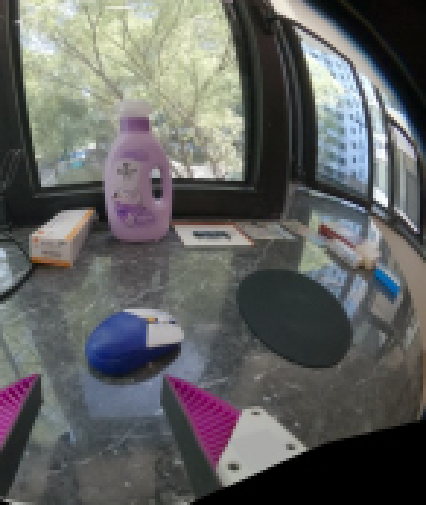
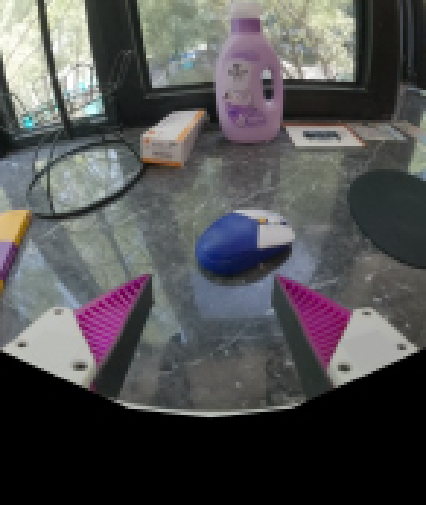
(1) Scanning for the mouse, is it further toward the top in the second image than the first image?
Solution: yes
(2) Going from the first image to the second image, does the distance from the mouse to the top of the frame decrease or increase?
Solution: decrease
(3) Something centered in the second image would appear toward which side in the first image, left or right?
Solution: left
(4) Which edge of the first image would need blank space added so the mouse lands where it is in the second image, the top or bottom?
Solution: bottom
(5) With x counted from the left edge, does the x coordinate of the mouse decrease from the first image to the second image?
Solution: no
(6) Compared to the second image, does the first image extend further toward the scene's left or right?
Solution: right
